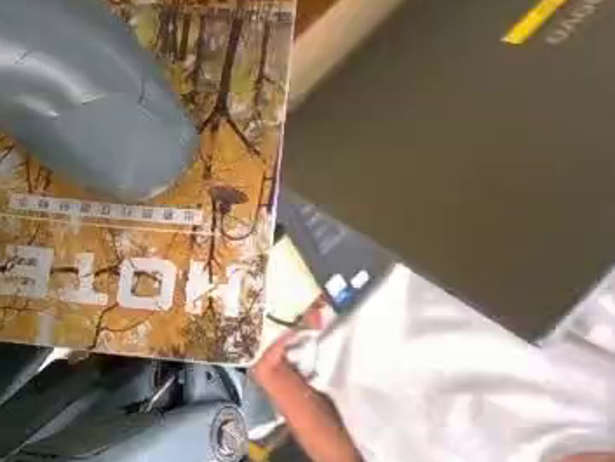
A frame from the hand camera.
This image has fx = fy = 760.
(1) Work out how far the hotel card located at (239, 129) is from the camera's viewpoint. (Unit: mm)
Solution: It's roughly 120 mm from the lens.
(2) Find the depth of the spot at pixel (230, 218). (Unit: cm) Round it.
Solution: Somewhere near 12 cm.
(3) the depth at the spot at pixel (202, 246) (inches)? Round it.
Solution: I'd say 5 in.
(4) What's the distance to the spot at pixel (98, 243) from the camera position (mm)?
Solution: About 117 mm.
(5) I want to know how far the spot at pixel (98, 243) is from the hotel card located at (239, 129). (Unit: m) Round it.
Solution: Roughly 0.03 m in a straight line.
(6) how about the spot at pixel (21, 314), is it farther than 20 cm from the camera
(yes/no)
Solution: No
